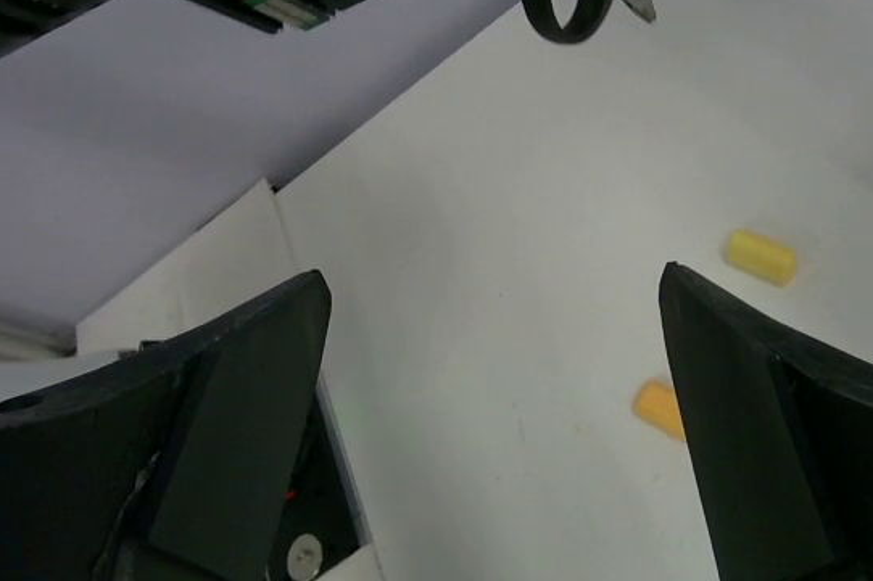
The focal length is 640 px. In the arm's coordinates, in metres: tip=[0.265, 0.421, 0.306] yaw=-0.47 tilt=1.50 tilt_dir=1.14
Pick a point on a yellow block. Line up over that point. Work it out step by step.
Yellow block: at (754, 253)
Spot straight below the gripper: (708, 492)
Offset right in the picture ≈ 0.055 m
Offset up in the picture ≈ 0.128 m
Picture right, in the arm's axes = (cos(yaw), sin(yaw)) = (cos(-0.47), sin(-0.47)) = (0.892, -0.453)
Picture up, in the arm's axes = (-sin(yaw), cos(yaw)) = (0.453, 0.892)
Move = offset right · picture right + offset up · picture up = 0.055 · (0.892, -0.453) + 0.128 · (0.453, 0.892) = (0.107, 0.089) m
New position = tip + move = (0.265, 0.421) + (0.107, 0.089) = (0.372, 0.510) m
Length of the move = √(0.107² + 0.089²) = 0.139 m
Lined up already (within 0.02 m)? 0.139 ≥ 0.02, so no
